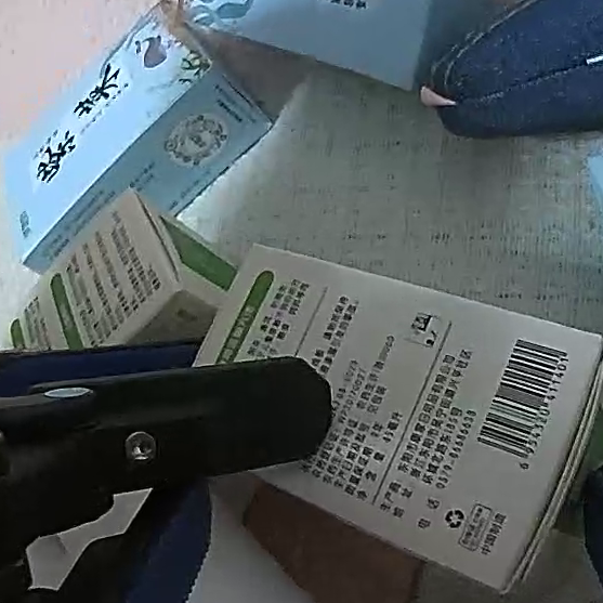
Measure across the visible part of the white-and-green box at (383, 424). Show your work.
Physical span ≈ 4.4 cm
Edge pixels: (342, 522), (441, 291)
Span in the image = √((441 − 342)² + (522 − 291)²) = 251 px
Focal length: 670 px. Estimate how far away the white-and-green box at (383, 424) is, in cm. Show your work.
Distance = focal length × physical span ÷ span in the image = 670 × 4.4 ÷ 251 = 11.7 cm
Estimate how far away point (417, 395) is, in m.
0.113
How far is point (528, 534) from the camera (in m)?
0.096
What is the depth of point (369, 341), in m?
0.121
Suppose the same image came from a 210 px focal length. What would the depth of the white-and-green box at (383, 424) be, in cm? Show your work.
Distance = focal length × physical span ÷ span in the image = 210 × 4.4 ÷ 251 = 3.7 cm
